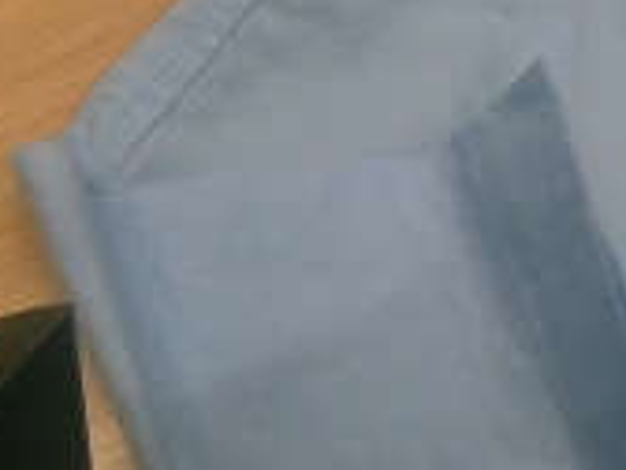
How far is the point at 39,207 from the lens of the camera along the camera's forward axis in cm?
14.3

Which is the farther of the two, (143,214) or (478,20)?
(478,20)

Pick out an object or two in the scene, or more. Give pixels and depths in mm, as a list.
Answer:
- folded sleeve [434, 404]: 138 mm

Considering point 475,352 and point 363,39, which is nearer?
point 475,352

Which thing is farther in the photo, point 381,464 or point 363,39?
point 363,39

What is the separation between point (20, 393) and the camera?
7.9cm

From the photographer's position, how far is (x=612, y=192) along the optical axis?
0.160 m

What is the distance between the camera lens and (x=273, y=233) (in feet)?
0.494

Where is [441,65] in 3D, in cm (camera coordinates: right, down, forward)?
(2.7, -3.5, 16.9)

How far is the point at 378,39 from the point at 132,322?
0.078 m

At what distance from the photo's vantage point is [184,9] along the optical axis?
170mm

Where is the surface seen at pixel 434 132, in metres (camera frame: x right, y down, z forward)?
(0.024, -0.020, 0.162)

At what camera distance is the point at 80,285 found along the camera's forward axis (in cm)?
13.7

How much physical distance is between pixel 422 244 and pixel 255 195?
33mm

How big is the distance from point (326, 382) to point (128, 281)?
0.039m

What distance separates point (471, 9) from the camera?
6.92 inches

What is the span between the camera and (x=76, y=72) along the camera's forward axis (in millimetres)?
162
